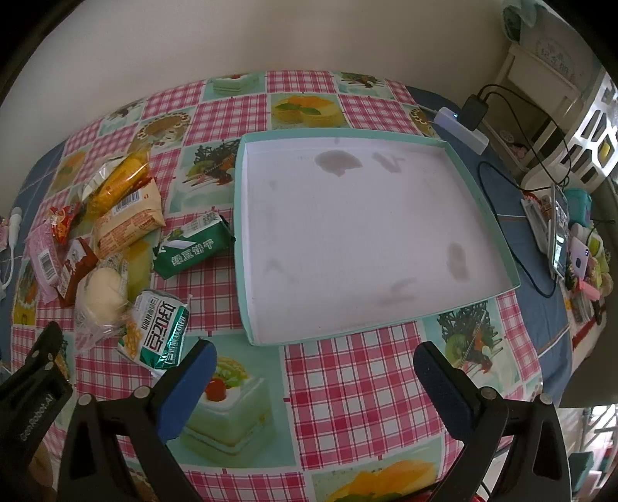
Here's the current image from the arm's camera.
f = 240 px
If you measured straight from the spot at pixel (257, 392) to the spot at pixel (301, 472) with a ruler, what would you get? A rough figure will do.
approx 3 inches
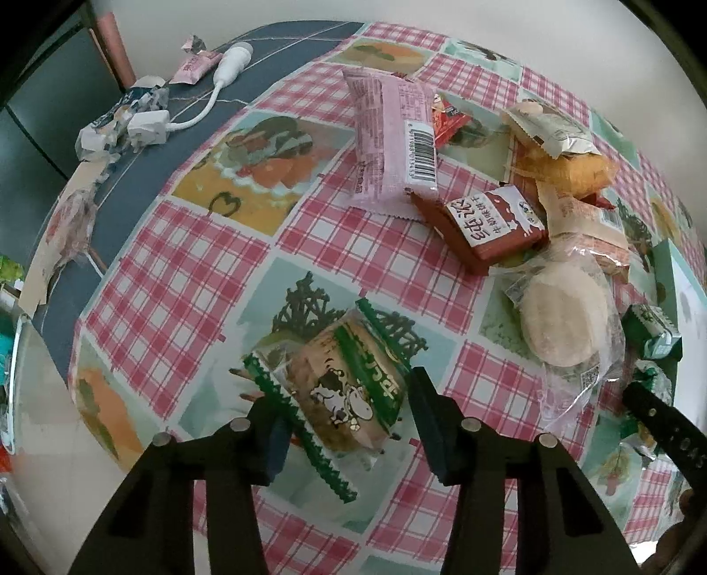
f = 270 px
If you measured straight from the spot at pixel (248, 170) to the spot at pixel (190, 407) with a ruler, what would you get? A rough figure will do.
approx 7 inches
